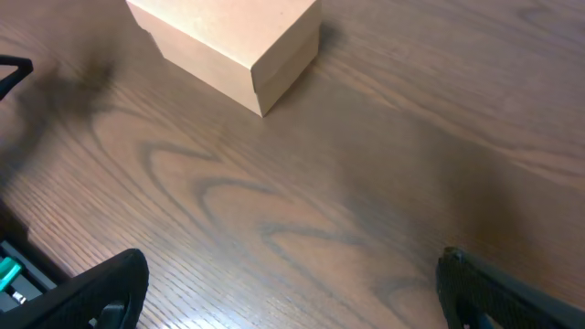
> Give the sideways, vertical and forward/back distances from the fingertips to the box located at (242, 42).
Left by 52mm, up by 57mm and forward by 268mm.
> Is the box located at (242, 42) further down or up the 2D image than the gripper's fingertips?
Up.
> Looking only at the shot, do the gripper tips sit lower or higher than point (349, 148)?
Lower.
